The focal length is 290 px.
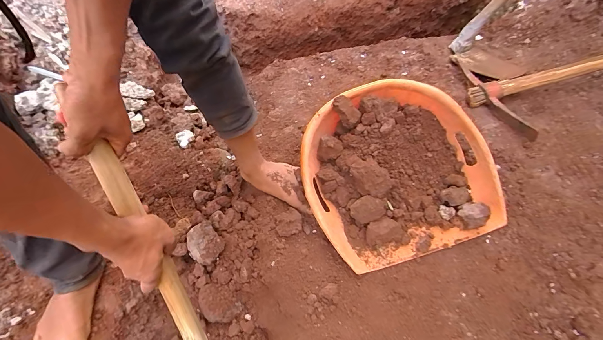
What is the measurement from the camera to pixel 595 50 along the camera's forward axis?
1074 millimetres

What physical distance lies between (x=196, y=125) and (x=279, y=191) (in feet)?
1.685

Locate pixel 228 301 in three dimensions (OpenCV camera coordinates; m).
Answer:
(-0.168, 0.303, 0.670)

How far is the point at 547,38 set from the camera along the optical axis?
3.898 ft

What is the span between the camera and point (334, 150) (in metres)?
0.693

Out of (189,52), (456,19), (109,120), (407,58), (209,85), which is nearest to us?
(109,120)

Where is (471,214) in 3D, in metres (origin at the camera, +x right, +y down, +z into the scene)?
(0.373, 0.098, 0.641)

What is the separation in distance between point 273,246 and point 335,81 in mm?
661

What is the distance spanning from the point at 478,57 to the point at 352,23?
564mm

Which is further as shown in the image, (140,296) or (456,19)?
(456,19)

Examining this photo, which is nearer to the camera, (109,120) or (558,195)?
(109,120)

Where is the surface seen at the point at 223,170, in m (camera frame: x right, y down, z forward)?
(-0.235, 0.002, 0.872)

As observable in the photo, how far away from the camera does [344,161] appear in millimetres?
680

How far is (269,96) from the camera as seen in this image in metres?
1.035

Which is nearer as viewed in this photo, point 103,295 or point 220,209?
point 103,295

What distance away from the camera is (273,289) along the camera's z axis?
2.108 feet

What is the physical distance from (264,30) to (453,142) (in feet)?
3.127

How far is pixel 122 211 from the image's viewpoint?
388mm

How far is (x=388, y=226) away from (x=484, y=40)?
1074 mm

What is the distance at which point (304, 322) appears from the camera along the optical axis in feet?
1.880

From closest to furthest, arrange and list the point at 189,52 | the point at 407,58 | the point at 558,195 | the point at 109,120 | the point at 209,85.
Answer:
the point at 109,120 → the point at 189,52 → the point at 209,85 → the point at 558,195 → the point at 407,58

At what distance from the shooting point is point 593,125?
89.1cm

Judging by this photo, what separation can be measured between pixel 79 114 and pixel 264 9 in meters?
1.150
